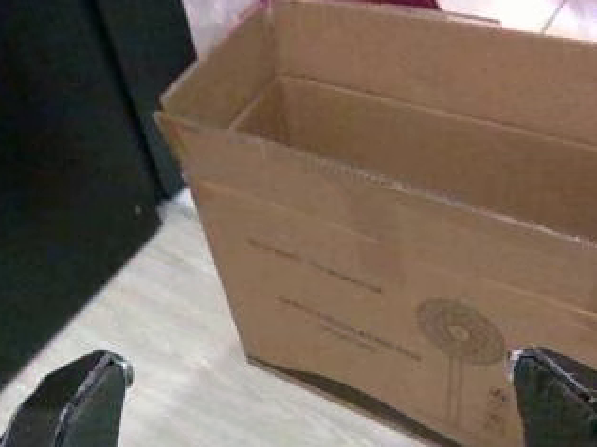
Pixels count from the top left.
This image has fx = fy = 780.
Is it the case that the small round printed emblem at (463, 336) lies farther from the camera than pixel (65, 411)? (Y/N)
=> Y.
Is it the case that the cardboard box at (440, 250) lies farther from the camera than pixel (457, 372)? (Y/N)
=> N.
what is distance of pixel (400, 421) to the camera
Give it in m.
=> 0.851 metres.
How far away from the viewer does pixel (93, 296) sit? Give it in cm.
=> 103.6 centimetres.
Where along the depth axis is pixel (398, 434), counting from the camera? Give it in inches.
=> 33.3 inches.
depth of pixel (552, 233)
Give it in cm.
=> 51.9 centimetres.
